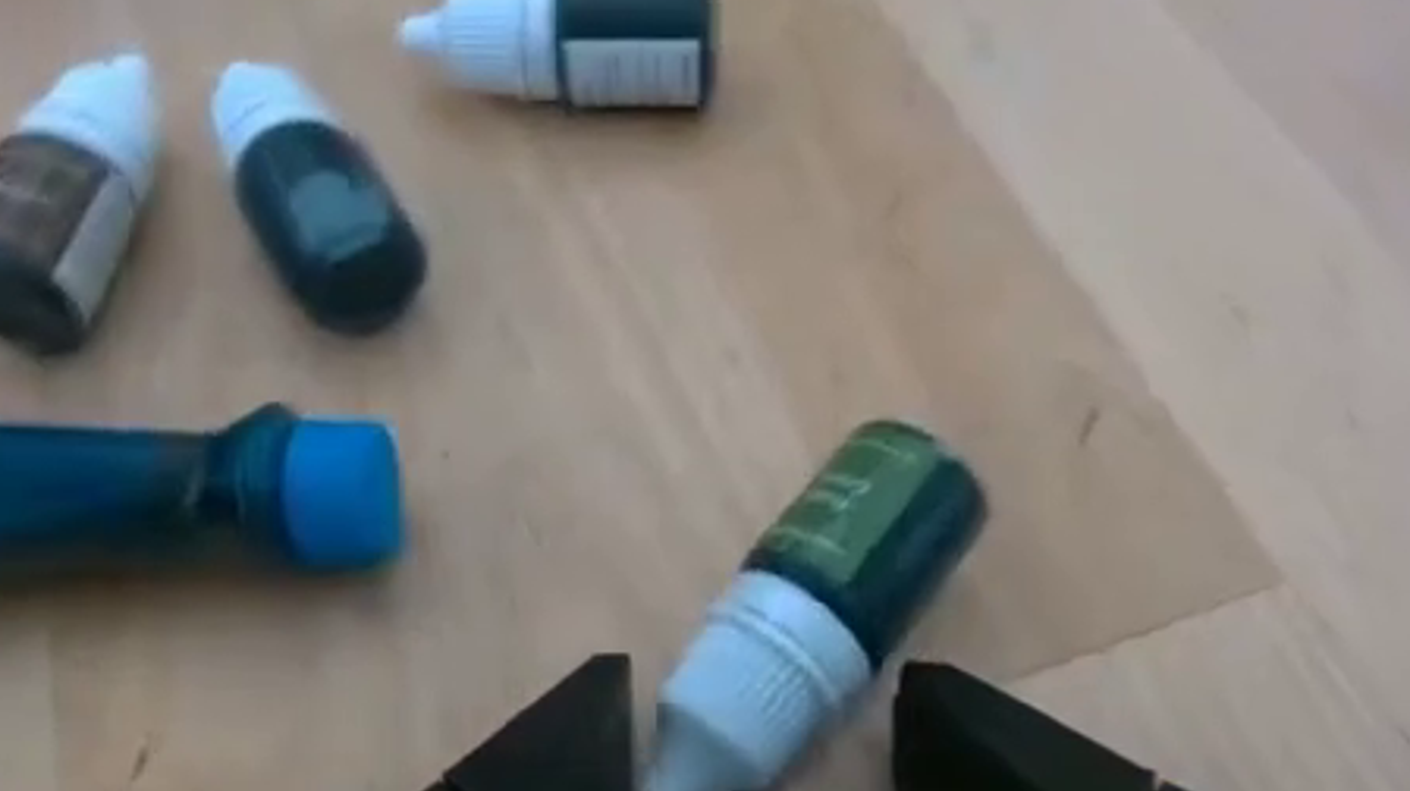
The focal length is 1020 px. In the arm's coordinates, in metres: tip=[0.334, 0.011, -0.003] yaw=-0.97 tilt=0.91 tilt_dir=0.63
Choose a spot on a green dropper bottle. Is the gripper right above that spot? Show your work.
Green dropper bottle: pixel (830, 579)
Where the gripper would land: (759, 693)
Error right in the image ≈ 0.006 m
Error up in the image ≈ 0.008 m
Image right, in the arm's axes = (cos(yaw), sin(yaw)) = (cos(-0.97), sin(-0.97)) = (0.565, -0.825)
Image up, in the arm's axes = (-sin(yaw), cos(yaw)) = (0.825, 0.565)
Move = error right * image right + error up * image up = 0.006 * (0.565, -0.825) + 0.008 * (0.825, 0.565) = (0.010, 0.000) m
New position = tip + move = (0.334, 0.011) + (0.010, 0.000) = (0.344, 0.011) m
Distance to move = sqrt(0.010^2 + 0.000^2) = 0.010 m
Lined up (within 0.02 m)? 0.010 < 0.02, so yes
